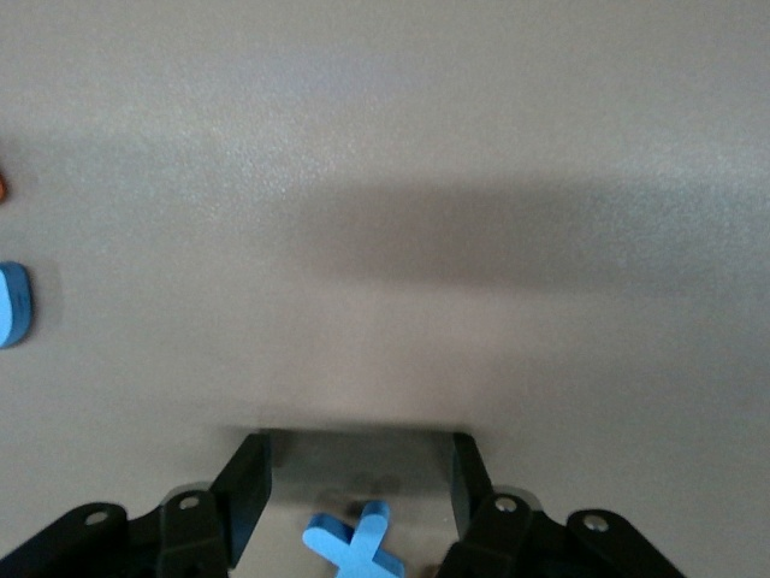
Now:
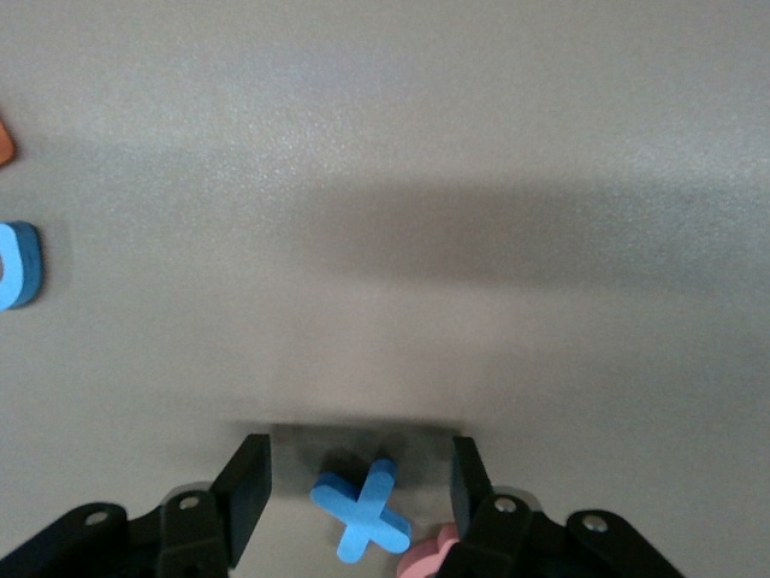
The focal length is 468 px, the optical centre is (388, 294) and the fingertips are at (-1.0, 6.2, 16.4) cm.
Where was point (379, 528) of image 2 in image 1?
[372, 569]
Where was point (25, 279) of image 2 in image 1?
[15, 321]
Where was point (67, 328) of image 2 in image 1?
[61, 354]
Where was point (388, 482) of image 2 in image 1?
[381, 525]
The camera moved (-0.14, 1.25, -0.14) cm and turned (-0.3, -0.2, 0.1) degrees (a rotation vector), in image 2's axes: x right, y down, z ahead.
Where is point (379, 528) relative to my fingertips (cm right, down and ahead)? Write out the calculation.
Same point in image 1: (372, 569)
Lens distortion: small
With the camera's turn undone = (372, 569) rotated by (0.3, 0.2, -0.1) degrees = (374, 566)
Parallax in y = 566 - 528 = 38 px
Pixels from centre = 566 - 294 = 272 px
Depth = (focal length * move down - pixels from centre * move ahead) / parallax = (468 * 1.25 - 272 * (-0.14)) / 38 = (585 - (-38.08)) / 38 = 623.08 / 38 = 16.4 cm
Right of the camera = (x - centre x) * depth / focal length = (379 - 388) * 16.4 / 468 = -0.3 cm
Down from the camera = (y - centre y) * depth / focal length = (528 - 294) * 16.4 / 468 = 8.2 cm
Offset = (right, down, depth) - fingertips = (-0.3, 8.2, 16.4) - (-1.0, 6.2, 16.4) = (0.7, 2.0, 0.0) cm
Between the fingers? no
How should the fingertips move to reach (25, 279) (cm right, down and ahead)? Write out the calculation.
Same point in image 1: (15, 321)
Lens distortion: small
With the camera's turn undone = (15, 321) rotated by (0.3, 0.2, -0.1) degrees = (18, 319)
Parallax in y = 319 - 279 = 40 px
Pixels from centre = 319 - 294 = 25 px
Depth = (focal length * move down - pixels from centre * move ahead) / parallax = (468 * 1.25 - 25 * (-0.14)) / 40 = (585 - (-3.5)) / 40 = 588.5 / 40 = 14.7 cm
Right of the camera = (x - centre x) * depth / focal length = (25 - 388) * 14.7 / 468 = -11.4 cm
Down from the camera = (y - centre y) * depth / focal length = (279 - 294) * 14.7 / 468 = -0.5 cm
Offset = (right, down, depth) - fingertips = (-11.4, -0.5, 14.7) - (-1.0, 6.2, 16.4) = (-10.4, -6.7, -1.7) cm
Between the fingers? no
